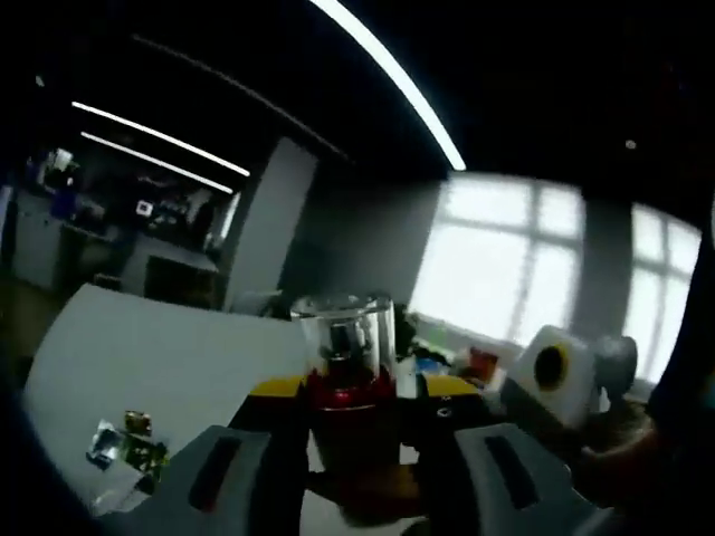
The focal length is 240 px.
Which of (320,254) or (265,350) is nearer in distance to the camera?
(265,350)

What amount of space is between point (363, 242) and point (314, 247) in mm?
954

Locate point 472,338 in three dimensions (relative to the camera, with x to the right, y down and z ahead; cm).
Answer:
(114.2, 75.0, 222.0)

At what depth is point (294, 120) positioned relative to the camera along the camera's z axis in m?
2.407

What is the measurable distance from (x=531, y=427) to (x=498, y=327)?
2.420 metres

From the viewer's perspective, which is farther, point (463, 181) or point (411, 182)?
point (411, 182)

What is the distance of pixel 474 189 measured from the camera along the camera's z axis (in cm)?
250.1

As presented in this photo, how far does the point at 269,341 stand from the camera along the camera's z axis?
98.3 cm

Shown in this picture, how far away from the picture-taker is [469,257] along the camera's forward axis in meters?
2.421

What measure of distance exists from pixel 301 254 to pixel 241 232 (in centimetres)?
143.3

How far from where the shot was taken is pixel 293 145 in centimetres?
282.0

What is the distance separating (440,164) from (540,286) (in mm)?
1949

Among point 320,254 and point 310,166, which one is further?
point 320,254

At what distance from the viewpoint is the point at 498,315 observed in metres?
2.109

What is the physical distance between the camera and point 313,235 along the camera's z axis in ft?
12.781

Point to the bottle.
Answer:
[349, 385]

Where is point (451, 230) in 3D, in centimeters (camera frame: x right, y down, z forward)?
(103.2, -42.3, 259.8)

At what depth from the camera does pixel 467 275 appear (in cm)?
239.6
